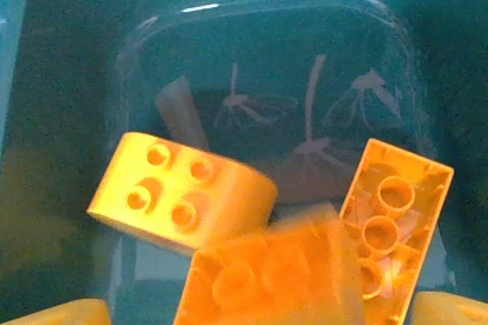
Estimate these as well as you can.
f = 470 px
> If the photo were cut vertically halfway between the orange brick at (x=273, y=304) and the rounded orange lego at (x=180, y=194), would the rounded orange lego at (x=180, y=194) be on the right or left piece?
left
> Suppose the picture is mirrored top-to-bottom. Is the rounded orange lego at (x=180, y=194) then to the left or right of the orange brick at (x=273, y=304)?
left
